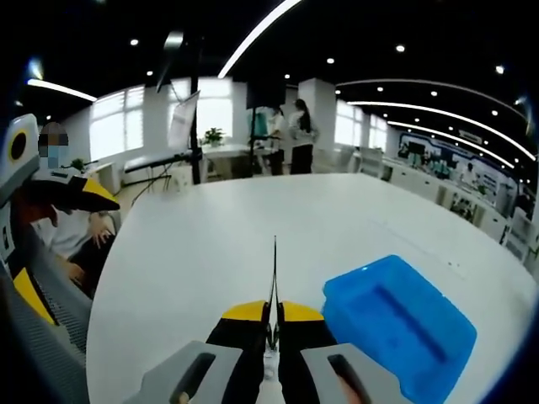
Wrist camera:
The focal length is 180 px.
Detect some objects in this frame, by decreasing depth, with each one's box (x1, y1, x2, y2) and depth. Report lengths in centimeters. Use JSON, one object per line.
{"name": "green potted plant", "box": [202, 128, 224, 146], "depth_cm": 270.4}
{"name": "white chair", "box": [358, 148, 383, 178], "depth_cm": 242.4}
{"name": "white cabinet", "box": [390, 167, 415, 192], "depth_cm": 198.9}

